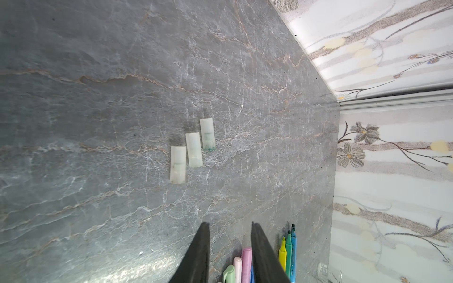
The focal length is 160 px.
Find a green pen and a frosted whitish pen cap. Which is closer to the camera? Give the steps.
Green pen: at (288, 245), depth ≈ 33.8 cm
Frosted whitish pen cap: at (178, 155), depth ≈ 15.9 cm
Comparison: 15.9 < 33.8
Answer: frosted whitish pen cap
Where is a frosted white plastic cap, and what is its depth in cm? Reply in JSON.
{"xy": [206, 124], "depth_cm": 18.3}
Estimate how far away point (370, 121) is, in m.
0.66
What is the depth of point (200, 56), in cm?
18.8
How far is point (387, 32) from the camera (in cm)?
37.1
